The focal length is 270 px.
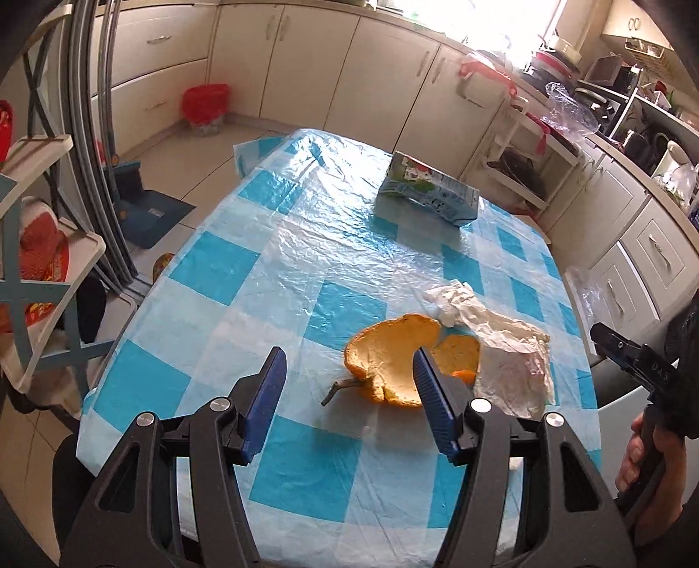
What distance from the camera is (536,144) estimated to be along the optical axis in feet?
2.915

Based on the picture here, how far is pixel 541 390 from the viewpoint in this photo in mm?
179

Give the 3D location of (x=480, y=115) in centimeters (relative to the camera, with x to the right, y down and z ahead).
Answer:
(61.3, -77.8, 94.6)

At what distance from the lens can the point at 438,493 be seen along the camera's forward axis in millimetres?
131

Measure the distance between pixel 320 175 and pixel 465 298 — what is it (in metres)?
0.217

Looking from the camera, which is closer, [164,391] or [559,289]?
[164,391]

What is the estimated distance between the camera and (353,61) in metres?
0.910

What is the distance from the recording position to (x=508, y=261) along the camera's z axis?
32.9 centimetres

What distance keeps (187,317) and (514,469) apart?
0.909 ft

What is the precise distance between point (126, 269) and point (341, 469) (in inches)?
27.99

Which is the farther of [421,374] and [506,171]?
[506,171]

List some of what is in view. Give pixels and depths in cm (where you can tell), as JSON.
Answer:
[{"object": "red basket", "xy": [205, 103], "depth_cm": 93.1}, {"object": "blue checked table", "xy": [306, 262], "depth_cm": 22.2}, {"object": "curled orange peel", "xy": [384, 362], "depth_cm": 16.7}, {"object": "shelf rack", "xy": [30, 292]}, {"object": "milk carton", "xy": [427, 195], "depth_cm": 29.9}]

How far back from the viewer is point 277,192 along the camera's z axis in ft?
0.870

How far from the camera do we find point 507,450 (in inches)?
2.00

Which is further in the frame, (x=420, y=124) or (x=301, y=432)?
(x=420, y=124)

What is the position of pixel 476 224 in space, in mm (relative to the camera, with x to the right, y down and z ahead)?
(192, -89, 360)

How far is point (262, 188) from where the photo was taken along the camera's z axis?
0.262 meters

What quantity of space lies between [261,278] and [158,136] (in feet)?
4.353
